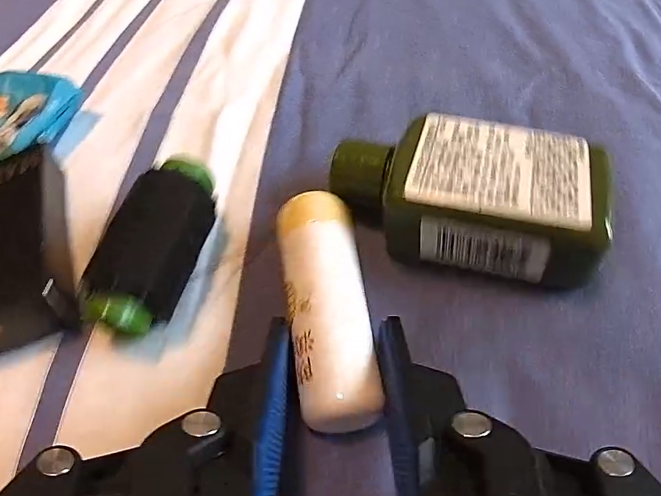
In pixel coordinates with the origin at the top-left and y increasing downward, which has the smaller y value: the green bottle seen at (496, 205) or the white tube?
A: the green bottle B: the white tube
A: the green bottle
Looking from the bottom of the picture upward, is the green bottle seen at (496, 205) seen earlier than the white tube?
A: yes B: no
B: no
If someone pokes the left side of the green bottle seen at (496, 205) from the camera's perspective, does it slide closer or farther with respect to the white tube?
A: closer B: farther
B: farther
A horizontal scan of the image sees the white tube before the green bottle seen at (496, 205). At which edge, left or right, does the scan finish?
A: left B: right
B: right
